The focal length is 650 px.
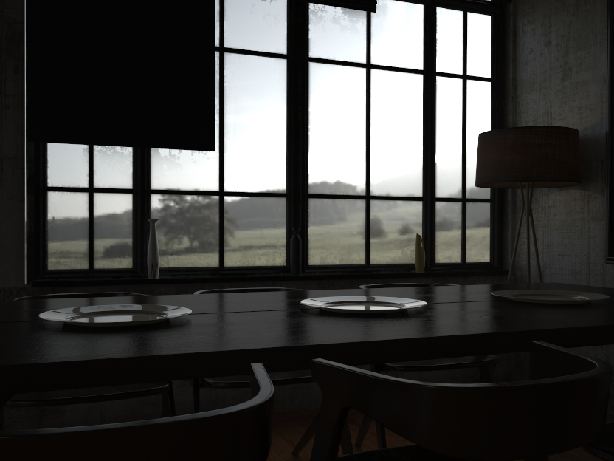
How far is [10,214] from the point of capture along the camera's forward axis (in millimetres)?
4110

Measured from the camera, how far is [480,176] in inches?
189

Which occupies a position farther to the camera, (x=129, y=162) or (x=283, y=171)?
(x=283, y=171)

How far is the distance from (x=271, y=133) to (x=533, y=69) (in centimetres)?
227

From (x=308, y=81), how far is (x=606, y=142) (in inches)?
85.6

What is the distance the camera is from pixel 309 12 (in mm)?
4999

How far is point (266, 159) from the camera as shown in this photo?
486 cm

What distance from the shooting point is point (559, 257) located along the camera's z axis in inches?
202

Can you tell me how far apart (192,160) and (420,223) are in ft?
6.33

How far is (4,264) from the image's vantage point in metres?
4.10

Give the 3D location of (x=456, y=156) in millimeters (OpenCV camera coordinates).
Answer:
(1255, -616, 5501)

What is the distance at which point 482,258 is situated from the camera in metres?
5.60

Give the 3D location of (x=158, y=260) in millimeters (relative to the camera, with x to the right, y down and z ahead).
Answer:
(-1008, 203, 4433)

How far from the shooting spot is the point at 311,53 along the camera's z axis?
5.00 meters

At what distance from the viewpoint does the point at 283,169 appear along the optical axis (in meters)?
4.91

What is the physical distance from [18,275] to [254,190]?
1.69m

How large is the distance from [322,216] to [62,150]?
1.92 metres

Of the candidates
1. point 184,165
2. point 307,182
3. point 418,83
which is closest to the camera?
point 184,165

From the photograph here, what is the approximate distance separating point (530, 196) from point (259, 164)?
80.1 inches

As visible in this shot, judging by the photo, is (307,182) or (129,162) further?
(307,182)

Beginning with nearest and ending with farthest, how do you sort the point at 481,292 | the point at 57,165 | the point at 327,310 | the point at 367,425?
1. the point at 327,310
2. the point at 481,292
3. the point at 367,425
4. the point at 57,165

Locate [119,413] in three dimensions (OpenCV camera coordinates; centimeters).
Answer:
(-125, 122, 436)

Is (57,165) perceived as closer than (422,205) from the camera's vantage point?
Yes
